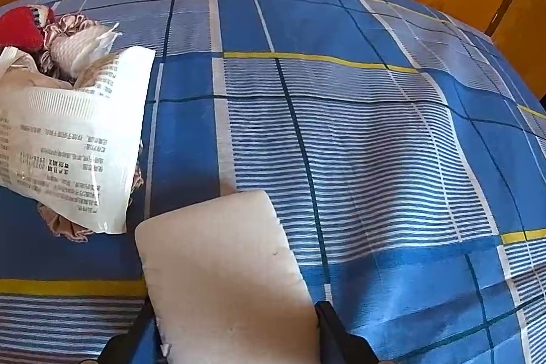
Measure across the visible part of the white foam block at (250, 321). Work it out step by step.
Real size ≈ 5.5 cm
Opposite edges: (161, 348), (313, 302)
Size in pixels = √((313 - 161)² + (348 - 302)²) = 159 px
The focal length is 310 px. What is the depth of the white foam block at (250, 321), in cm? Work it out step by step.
Depth = focal length · real size / size in pixels = 310 · 5.5 / 159 = 10.7 cm
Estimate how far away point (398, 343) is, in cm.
11.7
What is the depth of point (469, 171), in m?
0.170
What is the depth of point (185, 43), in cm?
19.7
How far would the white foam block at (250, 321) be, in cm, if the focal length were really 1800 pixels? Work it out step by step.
Depth = focal length · real size / size in pixels = 1800 · 5.5 / 159 = 62.3 cm
